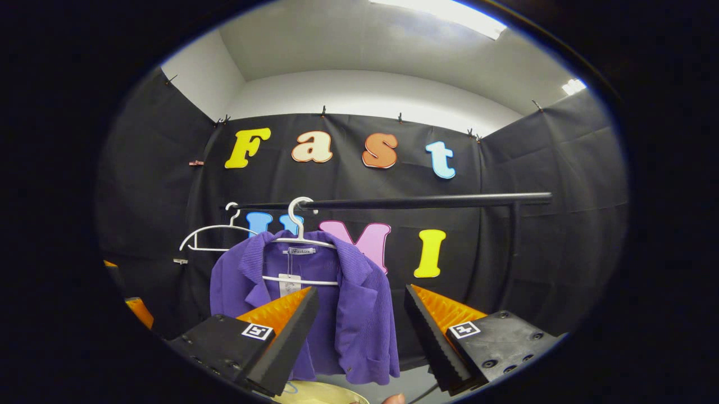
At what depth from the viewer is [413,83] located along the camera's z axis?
4.905 feet

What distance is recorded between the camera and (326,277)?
34.9 cm

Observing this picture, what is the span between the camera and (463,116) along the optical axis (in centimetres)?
140.5

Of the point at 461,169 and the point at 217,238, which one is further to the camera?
the point at 461,169

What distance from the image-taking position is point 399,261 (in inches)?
31.62

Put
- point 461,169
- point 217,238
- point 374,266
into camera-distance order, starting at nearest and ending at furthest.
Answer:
point 374,266
point 217,238
point 461,169

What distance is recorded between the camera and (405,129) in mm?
1017

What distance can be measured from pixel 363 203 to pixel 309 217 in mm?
612

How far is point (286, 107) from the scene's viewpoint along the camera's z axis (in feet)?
3.639

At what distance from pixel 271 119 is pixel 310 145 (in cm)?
38.1

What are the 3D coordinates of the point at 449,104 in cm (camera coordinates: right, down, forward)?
(92.4, -123.2, 144.1)

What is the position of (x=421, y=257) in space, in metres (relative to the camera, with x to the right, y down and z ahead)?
(0.290, 0.284, 0.814)

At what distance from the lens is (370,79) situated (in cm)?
142.6

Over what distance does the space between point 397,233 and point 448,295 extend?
0.512 metres

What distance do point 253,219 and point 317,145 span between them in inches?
22.39

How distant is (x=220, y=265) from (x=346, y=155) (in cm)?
83.4

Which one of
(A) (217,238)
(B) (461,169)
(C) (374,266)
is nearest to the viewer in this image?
(C) (374,266)

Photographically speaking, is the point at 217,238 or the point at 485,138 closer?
the point at 217,238

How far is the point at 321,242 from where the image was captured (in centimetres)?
35.3

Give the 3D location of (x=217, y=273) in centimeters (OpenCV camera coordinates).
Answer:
(-30.0, 15.8, 25.9)

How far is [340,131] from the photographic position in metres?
0.974

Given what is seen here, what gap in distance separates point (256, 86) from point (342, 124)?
1321 mm
